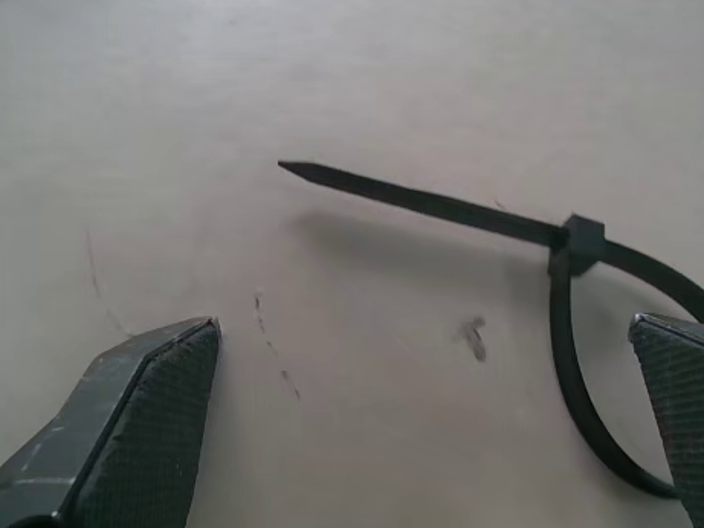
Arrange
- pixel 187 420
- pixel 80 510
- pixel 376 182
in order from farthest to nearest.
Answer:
pixel 376 182
pixel 187 420
pixel 80 510

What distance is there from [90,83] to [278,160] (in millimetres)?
43

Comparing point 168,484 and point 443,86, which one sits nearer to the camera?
point 168,484

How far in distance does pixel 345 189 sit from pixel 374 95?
0.103ft

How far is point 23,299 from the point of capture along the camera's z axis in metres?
0.103

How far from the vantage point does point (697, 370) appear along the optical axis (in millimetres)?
80

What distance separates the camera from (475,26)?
0.514 ft

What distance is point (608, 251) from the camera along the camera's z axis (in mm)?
116

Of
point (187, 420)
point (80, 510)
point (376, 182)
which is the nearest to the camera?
point (80, 510)

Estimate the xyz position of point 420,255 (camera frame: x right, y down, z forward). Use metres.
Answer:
(0.013, -0.002, 0.118)

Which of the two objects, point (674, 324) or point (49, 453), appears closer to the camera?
point (49, 453)

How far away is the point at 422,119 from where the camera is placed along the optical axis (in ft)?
0.443

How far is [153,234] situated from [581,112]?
104mm

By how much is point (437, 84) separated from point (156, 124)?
63mm

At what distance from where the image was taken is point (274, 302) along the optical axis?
0.359 feet

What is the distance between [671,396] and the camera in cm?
8.7

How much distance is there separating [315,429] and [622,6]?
0.152 m

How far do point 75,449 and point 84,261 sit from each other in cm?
5.4

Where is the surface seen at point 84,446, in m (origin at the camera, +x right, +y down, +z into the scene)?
(-0.028, 0.019, 0.062)

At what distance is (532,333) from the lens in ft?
0.370

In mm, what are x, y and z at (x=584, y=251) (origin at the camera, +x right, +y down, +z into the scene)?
(43, -2, 111)

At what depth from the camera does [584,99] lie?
0.150 meters

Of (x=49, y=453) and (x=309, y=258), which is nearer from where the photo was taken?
(x=49, y=453)
